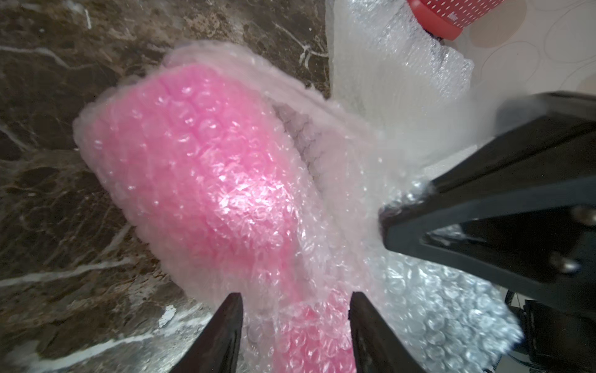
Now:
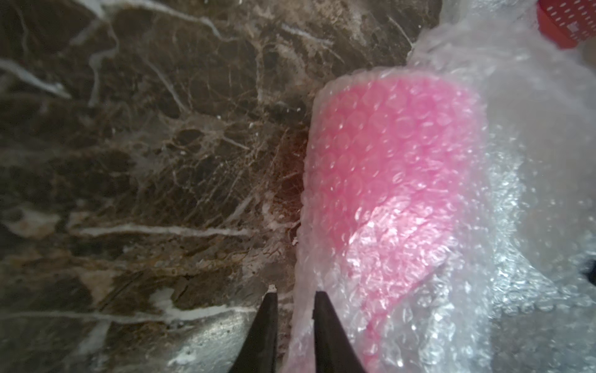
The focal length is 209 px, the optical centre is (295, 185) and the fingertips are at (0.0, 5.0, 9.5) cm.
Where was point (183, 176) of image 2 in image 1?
[35, 219]
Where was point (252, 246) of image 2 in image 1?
[139, 273]
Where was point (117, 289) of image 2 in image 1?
out of view
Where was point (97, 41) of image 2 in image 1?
out of view
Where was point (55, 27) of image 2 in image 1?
out of view
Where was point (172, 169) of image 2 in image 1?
[19, 214]
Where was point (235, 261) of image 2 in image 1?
[119, 293]
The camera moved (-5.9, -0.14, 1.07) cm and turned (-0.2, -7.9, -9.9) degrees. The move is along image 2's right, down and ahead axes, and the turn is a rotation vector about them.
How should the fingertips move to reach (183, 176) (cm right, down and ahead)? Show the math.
Same point in image 1: (35, 219)
Lens distortion: small
With the camera's turn undone = (35, 219) rotated by (0.2, 7.9, 9.9) degrees = (96, 177)
Shift in x = 96 - 183 = -87 px
Pixels from centre = 96 - 295 = -199 px
Depth = (focal length × move right - pixels from centre × move ahead) / shift = (209 × (-5.9) - (-199) × 1.07) / (-87) = (-1233.1 - (-212.93)) / (-87) = -1020.17 / (-87) = 11.7 cm
Right of the camera = (x - centre x) × depth / focal length = (183 - 295) × 11.7 / 209 = -6.3 cm
Down from the camera = (y - centre y) × depth / focal length = (176 - 185) × 11.7 / 209 = -0.5 cm
From the fingertips = (right, down, depth) - fingertips = (-6.3, -0.5, 11.7) - (0.0, 5.0, 9.5) = (-6.3, -5.5, 2.2) cm
Would the fingertips close on that exact spot? no
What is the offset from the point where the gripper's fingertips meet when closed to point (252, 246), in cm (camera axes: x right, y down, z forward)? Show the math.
Same point in image 1: (139, 273)
Lens distortion: small
With the camera's turn undone = (139, 273) rotated by (0.2, 7.9, 9.9) degrees = (169, 241)
Shift in x = 169 - 252 = -83 px
Pixels from centre = 169 - 295 = -126 px
Depth = (focal length × move right - pixels from centre × move ahead) / shift = (209 × (-5.9) - (-126) × 1.07) / (-83) = (-1233.1 - (-134.82)) / (-83) = -1098.28 / (-83) = 13.2 cm
Right of the camera ≈ -2.7 cm
Down from the camera ≈ 3.6 cm
From the fingertips = (right, down, depth) - fingertips = (-2.7, 3.6, 13.2) - (0.0, 5.0, 9.5) = (-2.7, -1.4, 3.7) cm
Would the fingertips close on that exact spot? no
